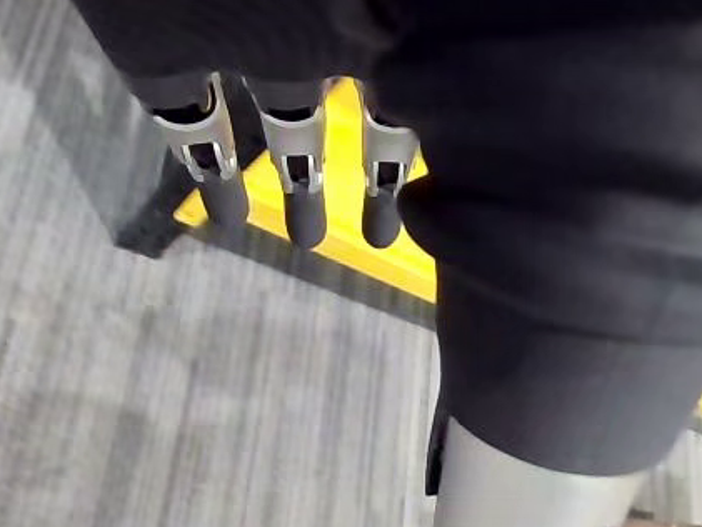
- pixel x=265, y=27 to pixel x=637, y=326 dist (cm): 6.2
- camera range to pixel x=265, y=27 (cm): 7.5
- pixel x=294, y=137 camera range (cm): 15.8
- pixel x=637, y=326 vs pixel x=215, y=414 farther: pixel x=215, y=414
- depth to pixel x=300, y=346 (cm): 67.3
- pixel x=212, y=140 vs pixel x=45, y=361 closest: pixel x=212, y=140
